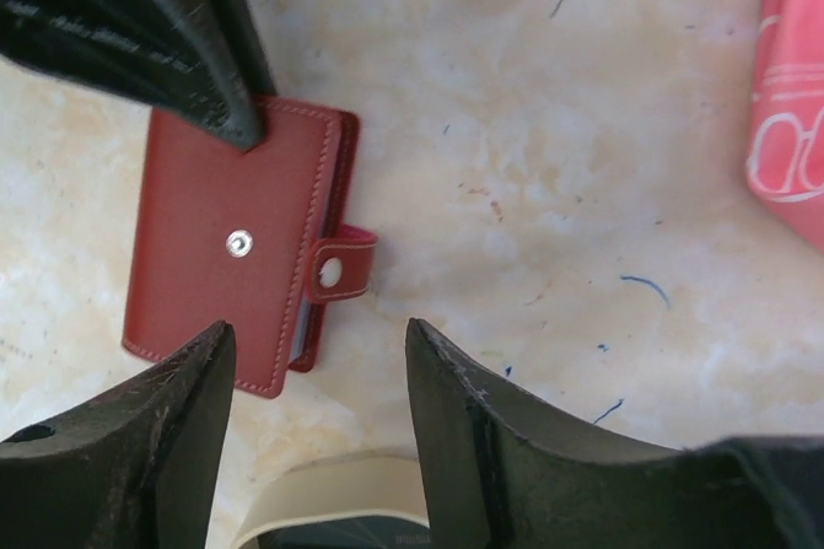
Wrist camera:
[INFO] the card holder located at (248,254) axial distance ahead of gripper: 0.04 m
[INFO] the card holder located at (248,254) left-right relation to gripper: left
